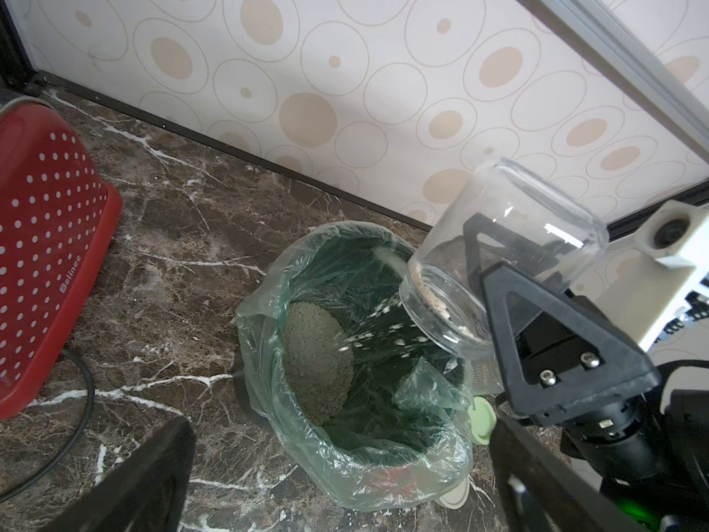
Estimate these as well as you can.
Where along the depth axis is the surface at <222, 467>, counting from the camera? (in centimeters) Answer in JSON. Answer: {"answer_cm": 37.0}
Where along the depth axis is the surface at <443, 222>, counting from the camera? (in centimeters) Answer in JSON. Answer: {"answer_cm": 20.0}
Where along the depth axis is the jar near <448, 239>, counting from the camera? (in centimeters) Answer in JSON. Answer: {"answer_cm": 19.0}
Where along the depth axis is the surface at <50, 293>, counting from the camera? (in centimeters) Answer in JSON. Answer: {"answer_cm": 29.1}
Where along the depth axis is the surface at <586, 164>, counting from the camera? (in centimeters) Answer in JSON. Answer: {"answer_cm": 62.1}
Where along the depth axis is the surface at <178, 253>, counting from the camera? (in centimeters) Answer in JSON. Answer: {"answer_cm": 43.7}
